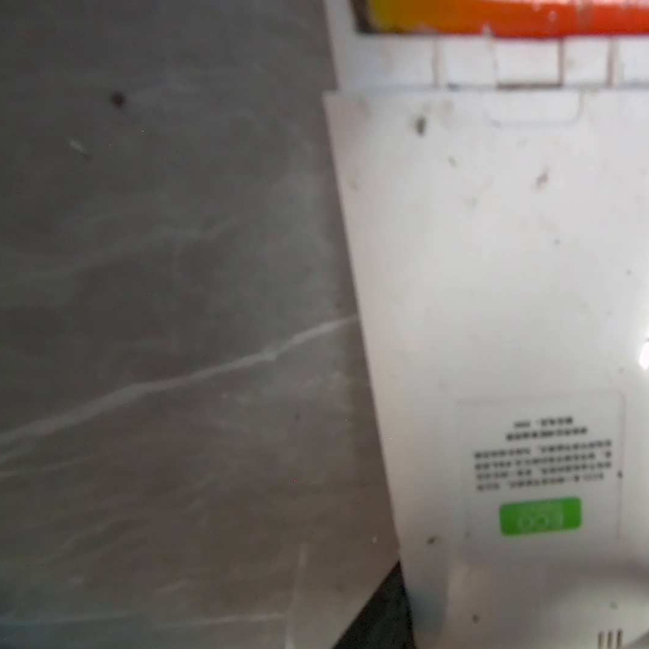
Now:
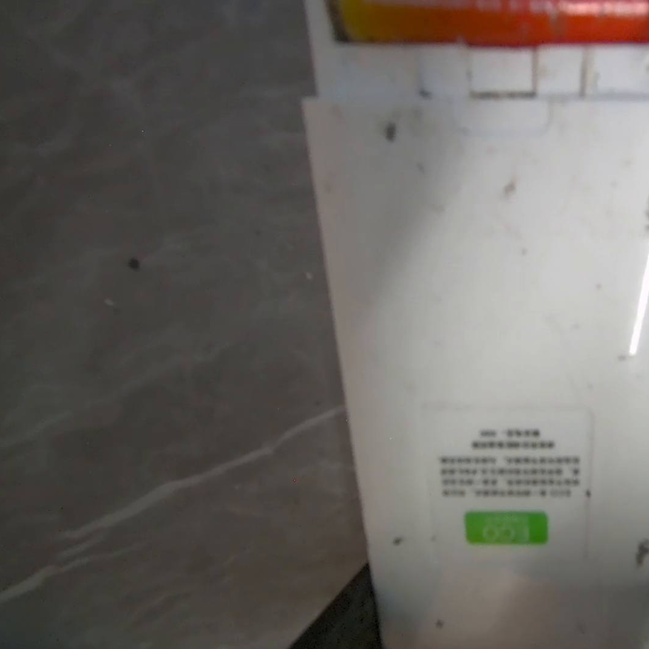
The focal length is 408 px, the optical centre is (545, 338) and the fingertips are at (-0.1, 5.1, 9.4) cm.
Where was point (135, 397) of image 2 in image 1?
[98, 273]
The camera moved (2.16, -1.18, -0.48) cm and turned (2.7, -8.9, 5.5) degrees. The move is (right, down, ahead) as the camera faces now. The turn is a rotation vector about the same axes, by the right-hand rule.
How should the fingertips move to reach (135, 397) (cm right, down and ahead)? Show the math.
In image 1: (98, 273)
Lens distortion: small
With the camera's turn undone = (98, 273) rotated by (-2.7, 8.9, -5.5) degrees = (217, 334)
Shift in x = 217 - 135 = 82 px
Pixels from centre = 217 - 545 = -328 px
Depth = (focal length * move right - pixels from centre * move ahead) / shift = (408 * 2.16 - (-328) * (-0.48)) / 82 = (881.28 - 157.44) / 82 = 723.84 / 82 = 8.8 cm
Right of the camera = (x - centre x) * depth / focal length = (135 - 545) * 8.8 / 408 = -8.8 cm
Down from the camera = (y - centre y) * depth / focal length = (397 - 338) * 8.8 / 408 = 1.3 cm
Offset = (right, down, depth) - fingertips = (-8.8, 1.3, 8.8) - (-0.1, 5.1, 9.4) = (-8.7, -3.8, -0.6) cm
Between the fingers? no
